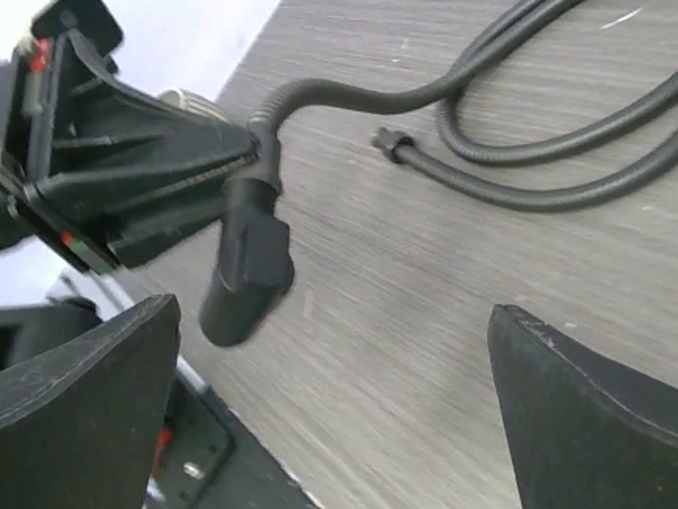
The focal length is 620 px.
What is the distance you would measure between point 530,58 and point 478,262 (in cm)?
15.8

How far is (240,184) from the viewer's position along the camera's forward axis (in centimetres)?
23.0

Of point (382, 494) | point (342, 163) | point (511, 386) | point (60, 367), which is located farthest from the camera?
point (342, 163)

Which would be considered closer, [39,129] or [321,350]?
[39,129]

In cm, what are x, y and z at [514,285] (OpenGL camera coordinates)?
(10.4, -1.8, -36.3)

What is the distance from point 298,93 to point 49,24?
0.13 meters

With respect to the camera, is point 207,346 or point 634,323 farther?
point 207,346

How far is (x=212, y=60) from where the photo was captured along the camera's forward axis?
0.74m

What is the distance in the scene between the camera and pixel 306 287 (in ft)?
1.55

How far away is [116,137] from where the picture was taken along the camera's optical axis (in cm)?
24.4

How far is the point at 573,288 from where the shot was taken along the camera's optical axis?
13.34 inches

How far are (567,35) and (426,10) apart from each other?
0.491ft

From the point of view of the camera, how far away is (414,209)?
43.8 centimetres

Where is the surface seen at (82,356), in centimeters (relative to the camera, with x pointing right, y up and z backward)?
(-4.4, -1.7, -10.5)

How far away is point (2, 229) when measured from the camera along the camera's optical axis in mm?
265

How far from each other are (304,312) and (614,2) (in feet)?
1.00

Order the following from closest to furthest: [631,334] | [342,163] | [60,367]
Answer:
1. [60,367]
2. [631,334]
3. [342,163]

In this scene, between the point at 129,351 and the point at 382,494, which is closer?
the point at 129,351

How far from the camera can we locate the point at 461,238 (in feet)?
1.32

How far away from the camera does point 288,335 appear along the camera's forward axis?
46.3 centimetres

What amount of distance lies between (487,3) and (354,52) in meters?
0.14

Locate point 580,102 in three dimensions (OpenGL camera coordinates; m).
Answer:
(0.154, 0.097, -0.389)

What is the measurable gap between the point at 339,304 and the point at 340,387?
0.06 metres
